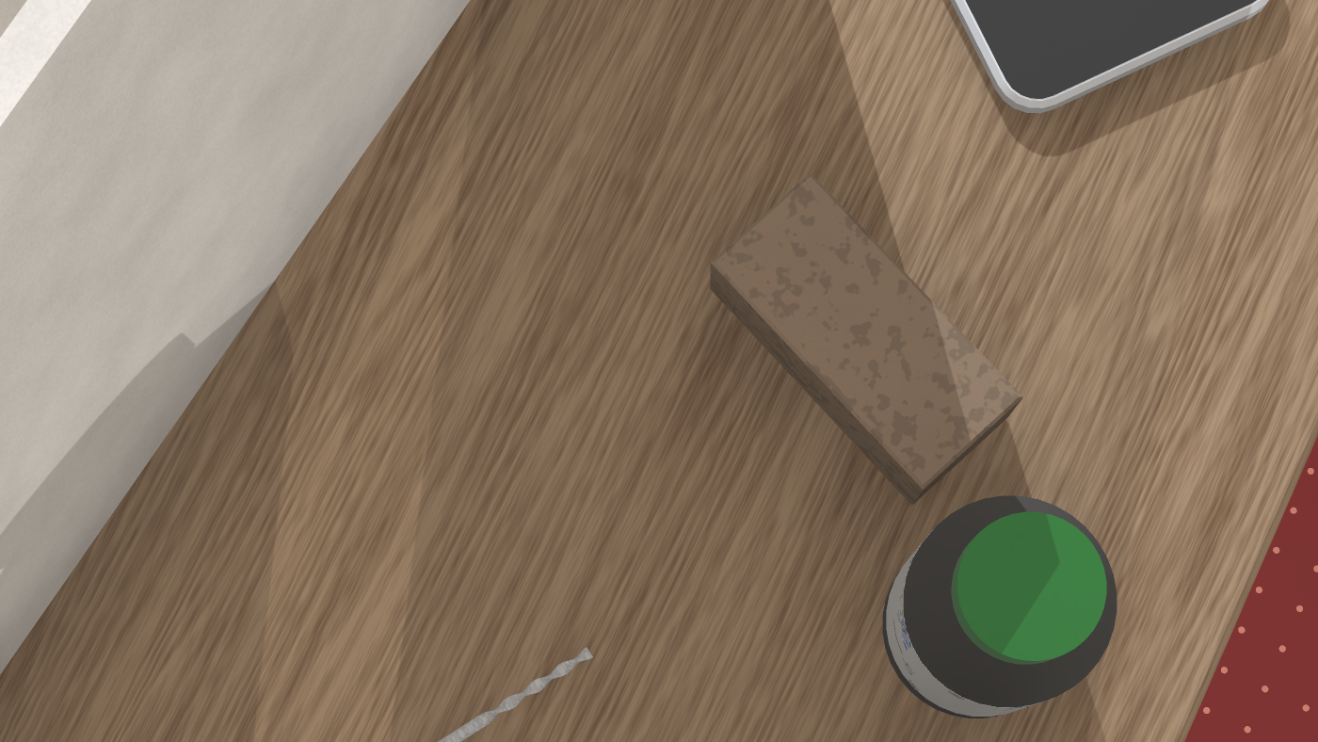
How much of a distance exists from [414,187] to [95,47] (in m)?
0.21

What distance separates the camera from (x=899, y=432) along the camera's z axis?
63.0 centimetres

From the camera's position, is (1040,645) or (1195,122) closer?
(1040,645)

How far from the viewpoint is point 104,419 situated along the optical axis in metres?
0.61

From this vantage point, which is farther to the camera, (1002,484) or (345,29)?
(1002,484)

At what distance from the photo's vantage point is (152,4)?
19.08 inches

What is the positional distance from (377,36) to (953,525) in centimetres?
17.7

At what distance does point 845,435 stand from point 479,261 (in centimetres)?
10.1

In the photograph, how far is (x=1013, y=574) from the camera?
54.3cm

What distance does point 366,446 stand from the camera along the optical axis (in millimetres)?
666

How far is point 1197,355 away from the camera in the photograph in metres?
0.67

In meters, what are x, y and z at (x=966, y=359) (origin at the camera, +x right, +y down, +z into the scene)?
(0.072, -0.003, 0.633)

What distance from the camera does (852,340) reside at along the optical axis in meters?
0.63

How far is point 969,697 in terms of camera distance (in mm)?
579

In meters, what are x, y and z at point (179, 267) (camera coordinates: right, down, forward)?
(-0.105, -0.023, 0.594)

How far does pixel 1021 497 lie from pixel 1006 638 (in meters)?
0.05
